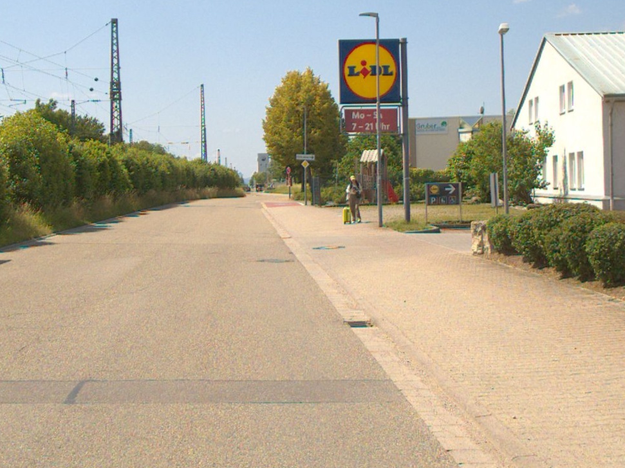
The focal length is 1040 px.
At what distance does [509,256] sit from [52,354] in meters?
10.8

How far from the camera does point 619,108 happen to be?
35567 millimetres

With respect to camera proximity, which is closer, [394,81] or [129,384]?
[129,384]

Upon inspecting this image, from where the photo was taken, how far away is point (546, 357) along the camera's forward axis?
939 cm

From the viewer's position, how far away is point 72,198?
3780 centimetres

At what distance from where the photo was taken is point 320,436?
6728mm

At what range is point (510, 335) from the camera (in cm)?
1079

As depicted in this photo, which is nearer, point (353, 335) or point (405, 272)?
point (353, 335)

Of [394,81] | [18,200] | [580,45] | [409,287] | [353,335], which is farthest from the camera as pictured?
[580,45]

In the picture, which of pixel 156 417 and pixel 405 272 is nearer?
pixel 156 417

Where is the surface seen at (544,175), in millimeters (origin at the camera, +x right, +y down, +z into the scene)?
(10675, -2609, 48664)

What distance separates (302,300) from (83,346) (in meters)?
4.88

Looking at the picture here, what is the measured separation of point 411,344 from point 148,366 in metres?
2.74

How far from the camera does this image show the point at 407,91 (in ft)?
109

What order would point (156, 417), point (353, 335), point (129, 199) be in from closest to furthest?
point (156, 417), point (353, 335), point (129, 199)

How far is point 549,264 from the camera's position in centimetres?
1651

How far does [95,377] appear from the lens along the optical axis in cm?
867

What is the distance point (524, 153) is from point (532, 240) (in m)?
27.5

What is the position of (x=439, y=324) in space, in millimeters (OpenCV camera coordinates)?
(1395, 958, 11685)

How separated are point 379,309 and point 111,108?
63.2 metres

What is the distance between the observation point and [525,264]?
1765 centimetres

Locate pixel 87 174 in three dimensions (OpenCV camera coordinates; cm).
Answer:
(-931, -234, 4241)

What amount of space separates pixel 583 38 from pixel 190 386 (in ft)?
134
